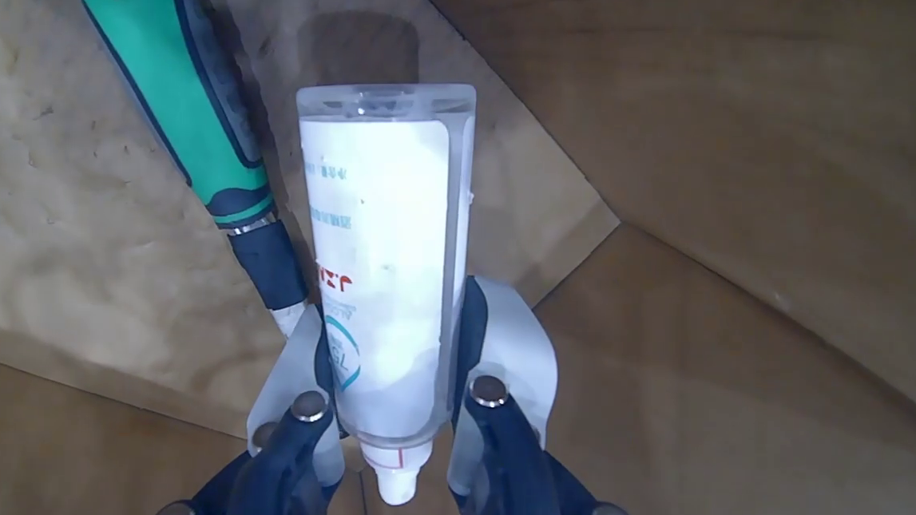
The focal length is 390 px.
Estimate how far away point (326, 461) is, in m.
0.083
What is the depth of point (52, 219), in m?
0.133
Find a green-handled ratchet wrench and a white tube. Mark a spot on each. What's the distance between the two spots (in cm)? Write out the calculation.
Green-handled ratchet wrench: at (147, 13), depth ≈ 9.3 cm
White tube: at (388, 154), depth ≈ 7.3 cm
Gap in the image plane ≈ 7.6 cm
Depth gap = 9.3 − 7.3 = 2.0 cm
Total distance = √(gap in the image plane² + depth gap²) = √(7.6² + 2.0²) = 7.9 cm
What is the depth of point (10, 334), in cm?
15.2
